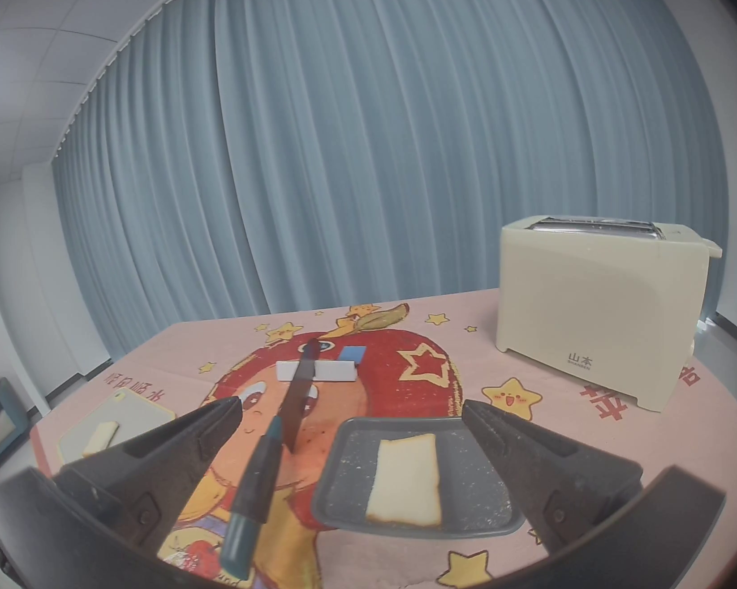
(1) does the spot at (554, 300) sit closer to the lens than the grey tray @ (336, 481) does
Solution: No
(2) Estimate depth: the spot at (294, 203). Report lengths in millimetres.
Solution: Looks like 947 millimetres.
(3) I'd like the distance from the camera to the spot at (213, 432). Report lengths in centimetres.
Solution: Estimated at 6.7 centimetres.
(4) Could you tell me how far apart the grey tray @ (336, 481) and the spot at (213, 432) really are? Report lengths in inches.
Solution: It's about 5.9 inches.
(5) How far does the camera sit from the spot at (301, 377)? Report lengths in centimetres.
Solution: I'd estimate 25.0 centimetres.
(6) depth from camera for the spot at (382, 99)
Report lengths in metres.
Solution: 0.735 metres.
